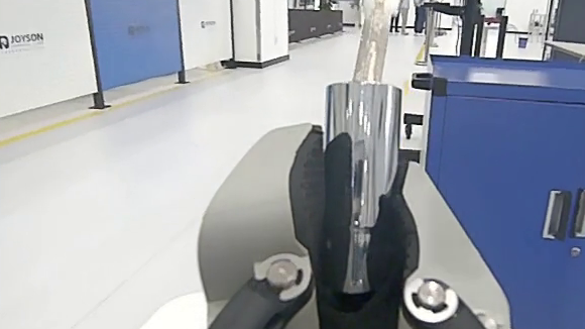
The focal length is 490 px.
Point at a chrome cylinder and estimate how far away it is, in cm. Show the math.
Pixel: (363, 112)
Edges: (354, 293), (365, 83)
Apparent size = √((365 − 354)² + (293 − 83)²) = 210 px
Real size ≈ 4.9 cm
Distance from the camera = focal length × real size ÷ apparent size = 490 × 4.9 ÷ 210 = 11.4 cm
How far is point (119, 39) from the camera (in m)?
4.188
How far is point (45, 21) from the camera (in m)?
3.395
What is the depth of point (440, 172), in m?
1.040
